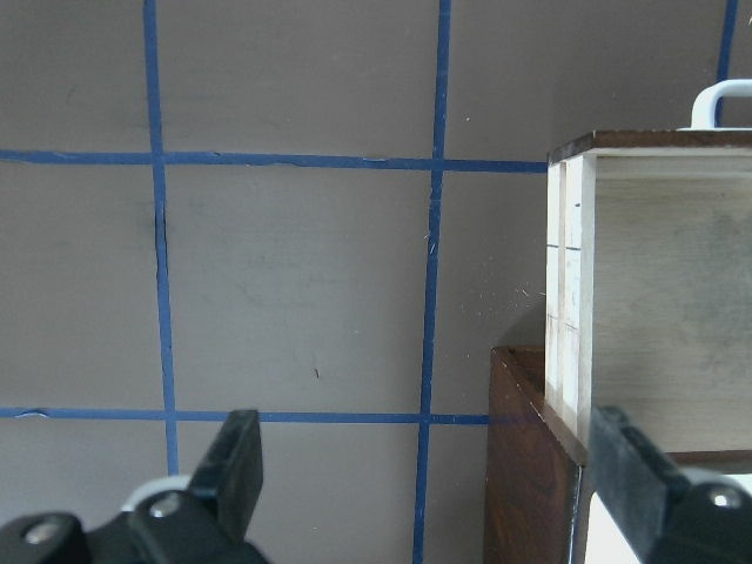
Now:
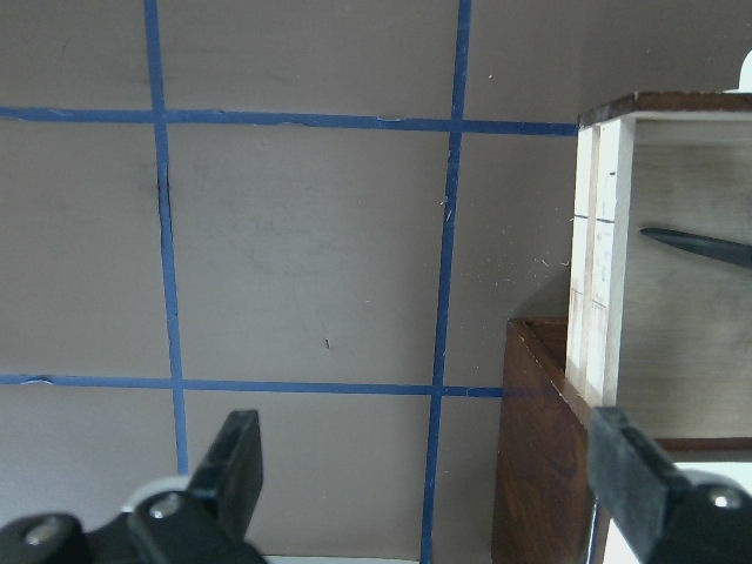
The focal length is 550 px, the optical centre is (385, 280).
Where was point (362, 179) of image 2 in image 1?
[349, 215]
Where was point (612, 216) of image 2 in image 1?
[579, 244]
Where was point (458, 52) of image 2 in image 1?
[438, 97]
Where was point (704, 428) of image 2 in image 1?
[679, 447]
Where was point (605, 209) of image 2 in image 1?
[573, 238]
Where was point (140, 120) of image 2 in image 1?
[139, 162]
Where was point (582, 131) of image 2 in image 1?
[551, 167]
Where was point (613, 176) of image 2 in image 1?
[578, 208]
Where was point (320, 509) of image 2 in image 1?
[311, 541]
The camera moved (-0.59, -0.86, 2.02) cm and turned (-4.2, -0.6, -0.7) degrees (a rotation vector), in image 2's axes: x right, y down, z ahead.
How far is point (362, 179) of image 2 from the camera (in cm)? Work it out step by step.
Match in image 1: (349, 215)
Lens distortion: small
With the camera's turn undone = (349, 215) rotated by (4.2, 0.6, 0.7) degrees = (355, 173)
Parallax in x = 355 - 362 = -7 px, too small to triangulate
Estimated depth ≈ 45.6 cm
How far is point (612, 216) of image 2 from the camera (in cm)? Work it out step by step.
Match in image 1: (579, 244)
Lens distortion: small
With the camera's turn undone = (579, 244) rotated by (4.2, 0.6, 0.7) degrees = (588, 205)
Parallax in x = 588 - 612 = -24 px
Pixels from centre = 588 - 385 = 203 px
Depth = (focal length * move right - pixels from centre * move ahead) / parallax = (550 * (-0.59) - 203 * 2.02) / (-24) = (-324.5 - 410.06) / (-24) = -734.56 / (-24) = 30.6 cm
